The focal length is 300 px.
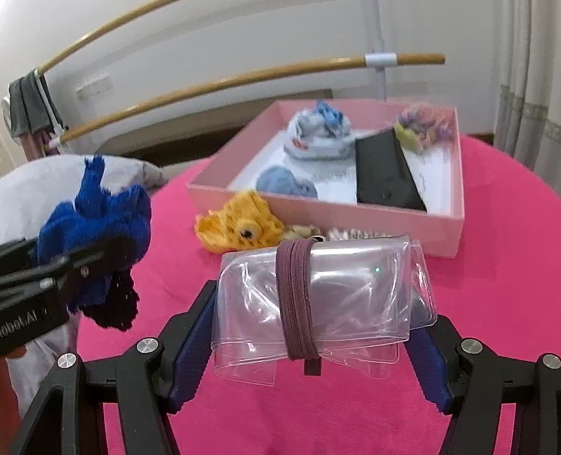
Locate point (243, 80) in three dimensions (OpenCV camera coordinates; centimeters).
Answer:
(-17.0, -62.3, 116.3)

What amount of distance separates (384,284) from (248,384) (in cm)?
15.5

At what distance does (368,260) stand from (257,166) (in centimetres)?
34.0

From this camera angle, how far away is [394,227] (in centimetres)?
23.7

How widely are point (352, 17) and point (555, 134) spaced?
109.4cm

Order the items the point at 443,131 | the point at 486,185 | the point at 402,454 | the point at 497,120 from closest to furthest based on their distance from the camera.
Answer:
the point at 402,454, the point at 486,185, the point at 443,131, the point at 497,120

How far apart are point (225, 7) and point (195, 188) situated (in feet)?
4.738

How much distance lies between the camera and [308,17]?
4.011 feet

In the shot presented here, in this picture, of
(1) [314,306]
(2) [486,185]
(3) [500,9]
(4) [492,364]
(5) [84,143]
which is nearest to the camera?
(4) [492,364]

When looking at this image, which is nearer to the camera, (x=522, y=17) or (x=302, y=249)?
(x=302, y=249)

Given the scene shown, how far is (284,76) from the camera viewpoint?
113.7cm

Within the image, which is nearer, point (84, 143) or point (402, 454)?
point (402, 454)

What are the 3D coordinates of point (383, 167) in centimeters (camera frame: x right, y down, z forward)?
(11.0, -6.4, 30.6)

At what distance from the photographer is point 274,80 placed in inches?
58.10

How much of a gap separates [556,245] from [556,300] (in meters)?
0.070

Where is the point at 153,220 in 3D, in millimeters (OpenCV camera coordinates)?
(-174, -9, 383)

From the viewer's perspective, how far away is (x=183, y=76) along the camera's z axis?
1518 millimetres

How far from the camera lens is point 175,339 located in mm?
81

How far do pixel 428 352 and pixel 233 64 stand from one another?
1.672 meters

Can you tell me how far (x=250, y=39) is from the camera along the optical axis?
1342 millimetres

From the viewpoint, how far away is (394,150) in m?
0.317

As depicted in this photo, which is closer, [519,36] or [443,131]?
[443,131]

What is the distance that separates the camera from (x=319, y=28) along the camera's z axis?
49.12 inches
